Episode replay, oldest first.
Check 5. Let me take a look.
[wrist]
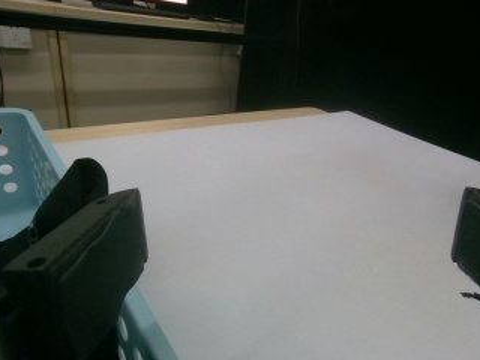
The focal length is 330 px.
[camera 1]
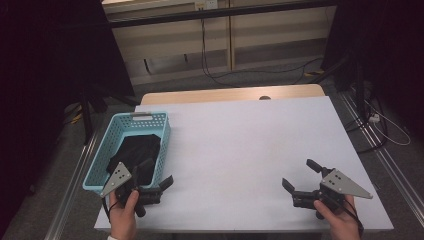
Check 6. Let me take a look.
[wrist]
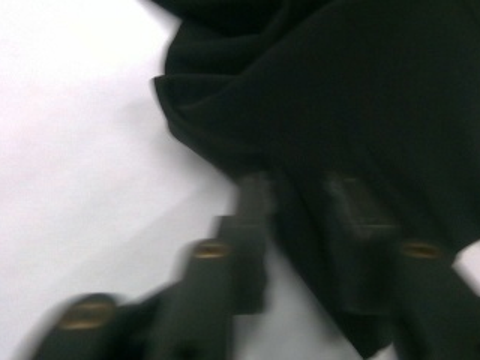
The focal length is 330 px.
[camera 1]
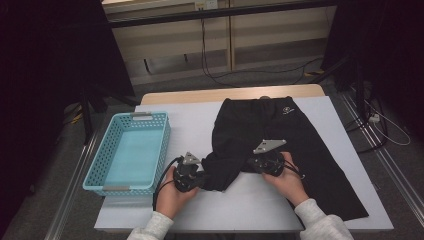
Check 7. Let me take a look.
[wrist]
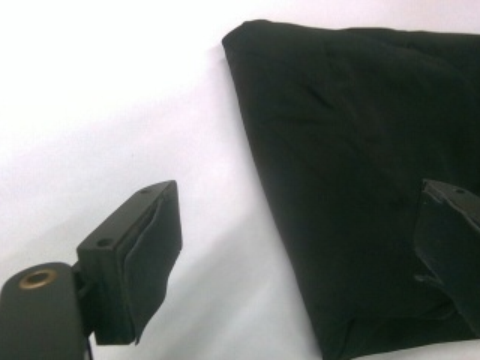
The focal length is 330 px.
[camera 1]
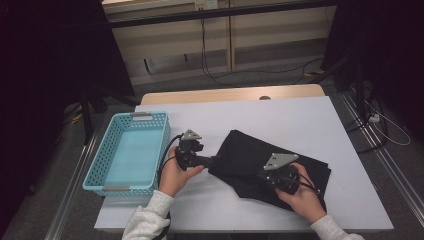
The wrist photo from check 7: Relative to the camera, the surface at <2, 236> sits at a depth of 13.9 cm.
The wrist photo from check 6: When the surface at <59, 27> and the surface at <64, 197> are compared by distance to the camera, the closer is the surface at <64, 197>.
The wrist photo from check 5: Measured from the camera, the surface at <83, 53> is 136.6 cm away.
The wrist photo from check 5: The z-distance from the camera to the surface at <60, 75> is 135.2 cm.
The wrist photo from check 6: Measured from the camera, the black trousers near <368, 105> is 12.5 cm away.
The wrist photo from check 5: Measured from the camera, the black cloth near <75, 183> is 12.9 cm away.
